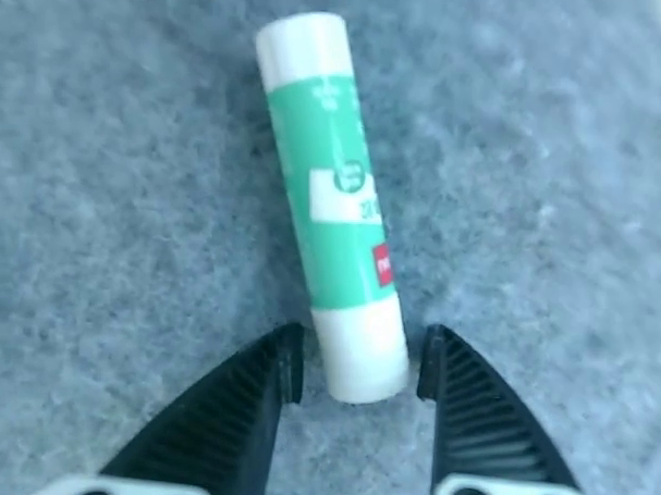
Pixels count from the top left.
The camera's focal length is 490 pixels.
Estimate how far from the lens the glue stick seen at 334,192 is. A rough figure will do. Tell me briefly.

Around 10 centimetres.

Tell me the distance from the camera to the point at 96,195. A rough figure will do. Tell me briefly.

The point at 96,195 sits about 12 centimetres away.

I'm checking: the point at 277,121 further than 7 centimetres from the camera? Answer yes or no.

yes

